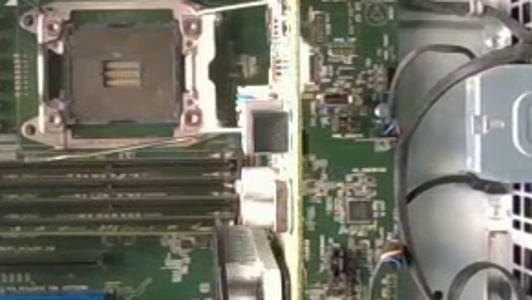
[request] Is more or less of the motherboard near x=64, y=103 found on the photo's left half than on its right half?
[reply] more
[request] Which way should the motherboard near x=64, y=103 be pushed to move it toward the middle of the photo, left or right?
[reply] right
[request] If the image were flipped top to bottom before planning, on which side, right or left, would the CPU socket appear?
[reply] left
